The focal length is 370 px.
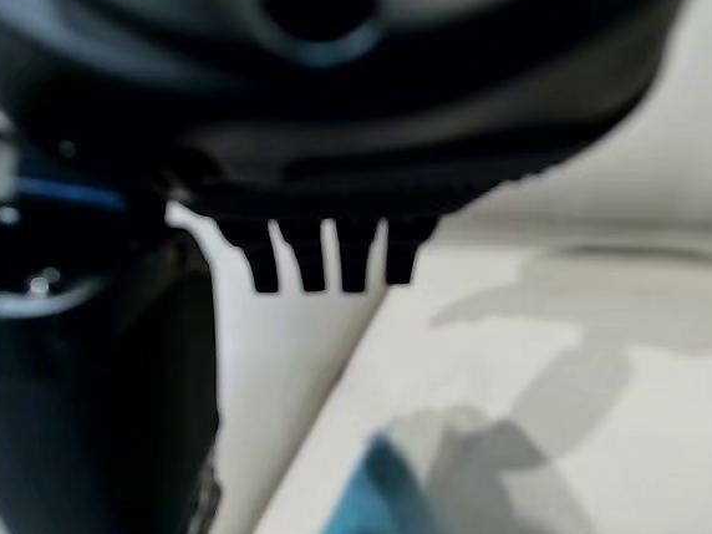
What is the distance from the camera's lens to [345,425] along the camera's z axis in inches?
13.18

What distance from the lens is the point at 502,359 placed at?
0.297 meters

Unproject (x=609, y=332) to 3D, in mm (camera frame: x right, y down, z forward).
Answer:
(168, 44, 250)

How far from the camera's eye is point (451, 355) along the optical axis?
13.15 inches

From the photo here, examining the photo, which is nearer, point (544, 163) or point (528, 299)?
point (544, 163)

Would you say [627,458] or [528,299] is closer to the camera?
[627,458]

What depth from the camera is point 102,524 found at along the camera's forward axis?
5.9cm

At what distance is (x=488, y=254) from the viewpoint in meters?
0.360

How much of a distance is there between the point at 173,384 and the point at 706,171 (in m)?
0.262

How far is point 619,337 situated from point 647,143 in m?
0.118

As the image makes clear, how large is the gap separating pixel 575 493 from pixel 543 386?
68 mm

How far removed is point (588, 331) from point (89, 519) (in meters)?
0.287

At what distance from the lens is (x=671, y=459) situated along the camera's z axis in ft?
0.640

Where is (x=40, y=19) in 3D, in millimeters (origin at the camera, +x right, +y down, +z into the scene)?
(-36, -28, 43)

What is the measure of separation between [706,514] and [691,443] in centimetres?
3.3

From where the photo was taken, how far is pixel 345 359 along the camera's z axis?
0.343 metres

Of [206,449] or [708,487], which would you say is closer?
[206,449]

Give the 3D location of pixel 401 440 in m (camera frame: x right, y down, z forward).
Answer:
(0.040, 0.155, 0.325)

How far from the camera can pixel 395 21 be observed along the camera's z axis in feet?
0.150

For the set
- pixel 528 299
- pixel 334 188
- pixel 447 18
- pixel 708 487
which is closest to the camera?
pixel 447 18

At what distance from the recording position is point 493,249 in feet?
1.179

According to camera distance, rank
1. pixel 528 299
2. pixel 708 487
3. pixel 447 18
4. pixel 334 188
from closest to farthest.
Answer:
1. pixel 447 18
2. pixel 334 188
3. pixel 708 487
4. pixel 528 299

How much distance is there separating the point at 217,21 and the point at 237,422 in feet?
1.118
